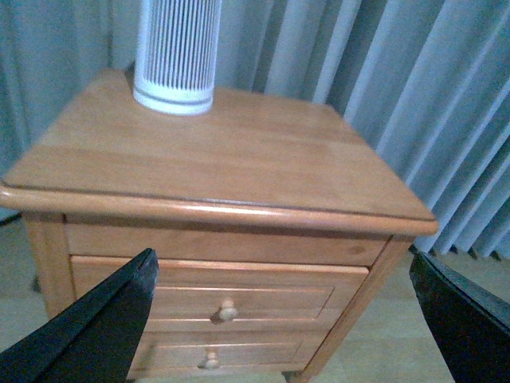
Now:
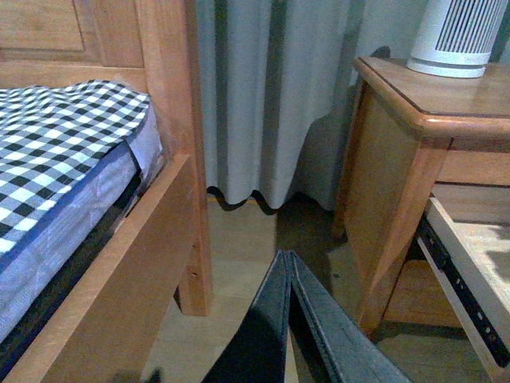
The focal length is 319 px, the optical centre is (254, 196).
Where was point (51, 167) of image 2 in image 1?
out of view
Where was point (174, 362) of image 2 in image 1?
out of view
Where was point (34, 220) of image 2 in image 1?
out of view
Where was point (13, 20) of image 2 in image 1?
out of view
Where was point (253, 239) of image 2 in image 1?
hidden
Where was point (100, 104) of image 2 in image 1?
out of view
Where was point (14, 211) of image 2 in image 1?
out of view
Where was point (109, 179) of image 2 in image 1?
out of view
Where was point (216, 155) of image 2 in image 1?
hidden
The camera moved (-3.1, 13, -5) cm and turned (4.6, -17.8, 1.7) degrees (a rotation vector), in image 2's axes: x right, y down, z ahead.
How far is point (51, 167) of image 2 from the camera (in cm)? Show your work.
Same point in image 1: out of view, so can't triangulate
Estimated depth ≈ 25.1 cm
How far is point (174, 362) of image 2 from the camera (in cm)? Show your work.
Same point in image 1: out of view, so can't triangulate
Estimated depth ≈ 57.8 cm
